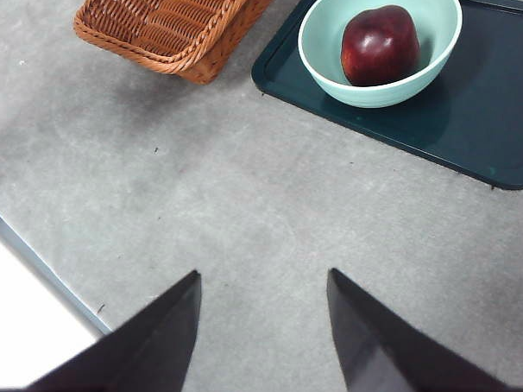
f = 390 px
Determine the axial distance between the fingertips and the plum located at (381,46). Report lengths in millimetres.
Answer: 207 mm
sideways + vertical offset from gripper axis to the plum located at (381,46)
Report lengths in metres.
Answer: 0.088 m right; 0.066 m up
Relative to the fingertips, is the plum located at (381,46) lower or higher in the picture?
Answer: higher
